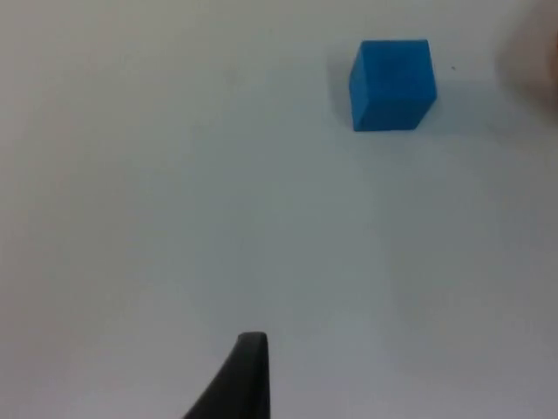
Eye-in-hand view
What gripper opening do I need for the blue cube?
2.7 inches
